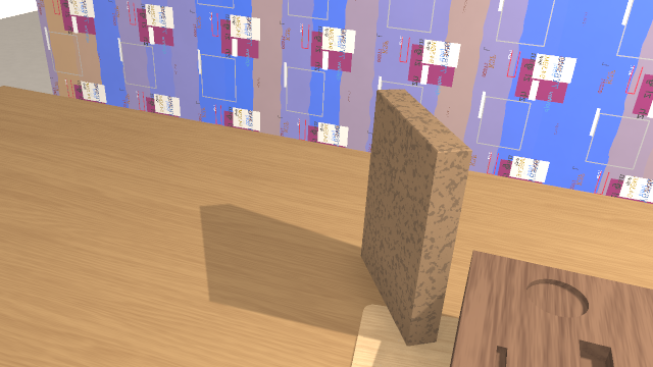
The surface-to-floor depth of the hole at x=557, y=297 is 5 mm.
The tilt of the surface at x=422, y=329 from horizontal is 90°.
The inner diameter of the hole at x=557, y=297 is 43 mm.
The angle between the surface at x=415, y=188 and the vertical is 0°.
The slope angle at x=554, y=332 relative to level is 0°.
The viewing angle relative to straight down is 62°.
